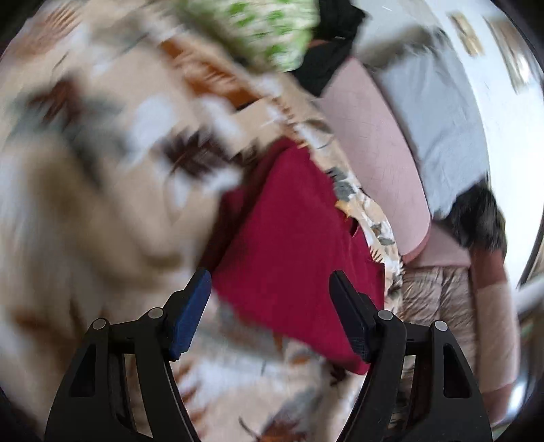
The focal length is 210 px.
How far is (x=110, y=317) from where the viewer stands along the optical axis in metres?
0.090

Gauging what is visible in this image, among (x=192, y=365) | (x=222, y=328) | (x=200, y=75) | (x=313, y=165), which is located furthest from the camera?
(x=313, y=165)

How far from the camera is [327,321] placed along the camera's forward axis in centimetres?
20.3

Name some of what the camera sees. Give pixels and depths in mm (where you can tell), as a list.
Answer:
- black garment (326, 44)
- green-and-white patterned cloth (268, 30)
- dark red garment (292, 217): 218 mm
- pink cushion (374, 153): 445 mm
- leaf-print blanket (85, 203)

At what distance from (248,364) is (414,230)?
667 millimetres

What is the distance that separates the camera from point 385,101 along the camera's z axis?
17.19 inches

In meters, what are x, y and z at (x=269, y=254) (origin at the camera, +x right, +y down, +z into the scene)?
(0.000, 0.027, 0.184)

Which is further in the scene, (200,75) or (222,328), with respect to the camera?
(200,75)

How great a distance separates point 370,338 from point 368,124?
481 millimetres

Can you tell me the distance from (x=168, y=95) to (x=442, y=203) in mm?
910

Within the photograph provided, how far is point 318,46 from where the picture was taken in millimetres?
329

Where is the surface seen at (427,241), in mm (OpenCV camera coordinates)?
(675, 77, 707)

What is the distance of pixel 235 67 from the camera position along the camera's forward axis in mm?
252

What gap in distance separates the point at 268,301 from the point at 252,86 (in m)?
0.296

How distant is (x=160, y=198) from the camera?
143 millimetres

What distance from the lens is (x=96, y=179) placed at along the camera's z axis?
0.101m

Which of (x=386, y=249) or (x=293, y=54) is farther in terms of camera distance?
(x=386, y=249)

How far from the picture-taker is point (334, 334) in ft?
0.674
